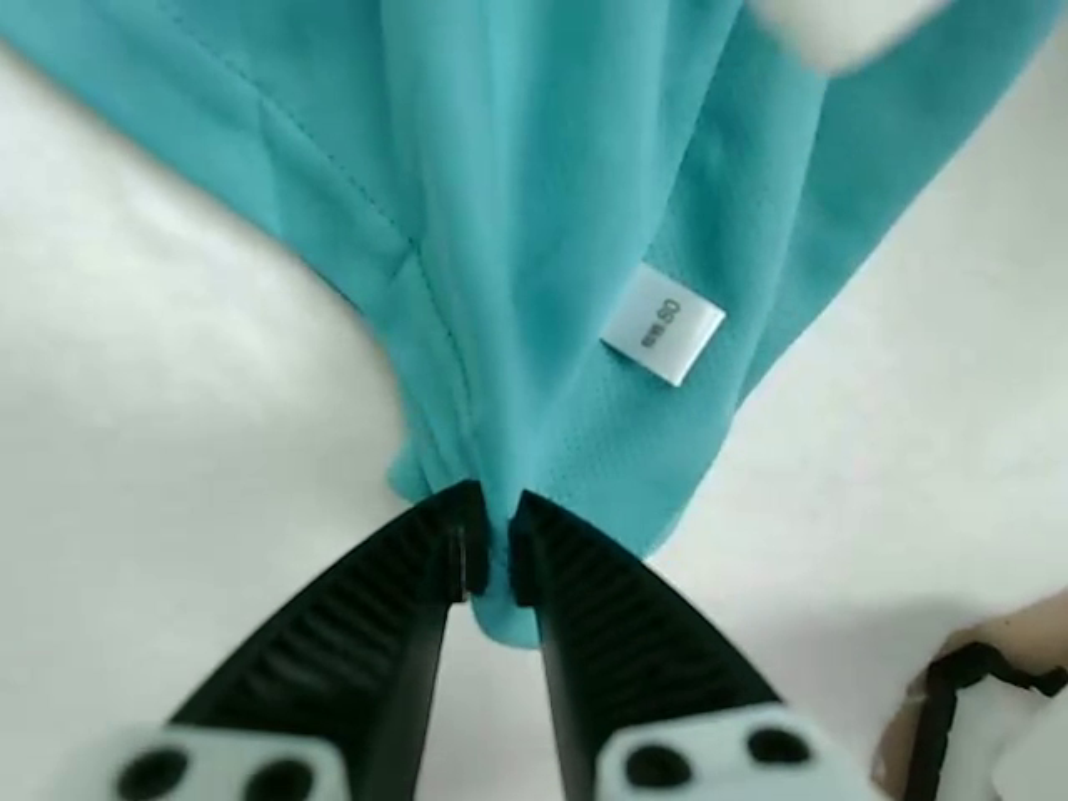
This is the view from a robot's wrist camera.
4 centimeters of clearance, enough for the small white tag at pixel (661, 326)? yep
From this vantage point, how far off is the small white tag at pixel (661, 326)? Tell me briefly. Maybe 14.3 centimeters.
